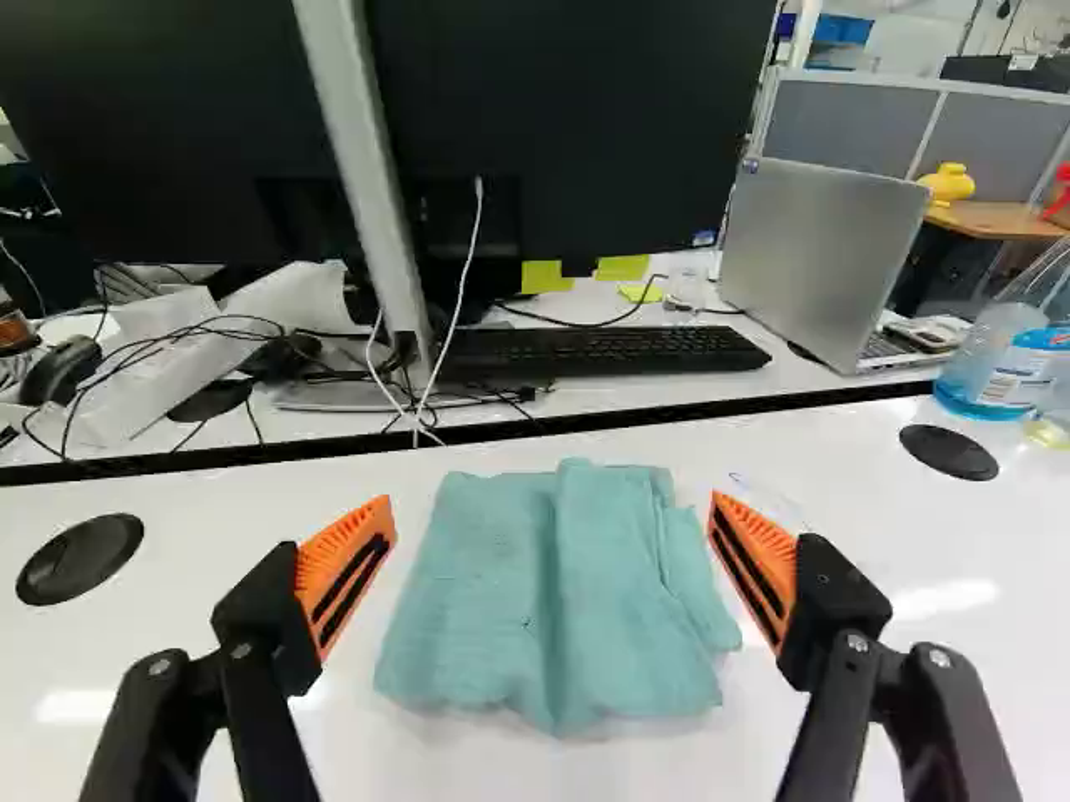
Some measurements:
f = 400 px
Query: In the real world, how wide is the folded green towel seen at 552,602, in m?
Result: 0.234 meters
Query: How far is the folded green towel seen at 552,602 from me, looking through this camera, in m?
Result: 0.273 meters
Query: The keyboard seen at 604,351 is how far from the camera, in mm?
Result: 526 millimeters
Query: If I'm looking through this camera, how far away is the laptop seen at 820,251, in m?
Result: 0.525 meters
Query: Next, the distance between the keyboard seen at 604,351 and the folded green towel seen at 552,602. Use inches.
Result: 13.3 inches
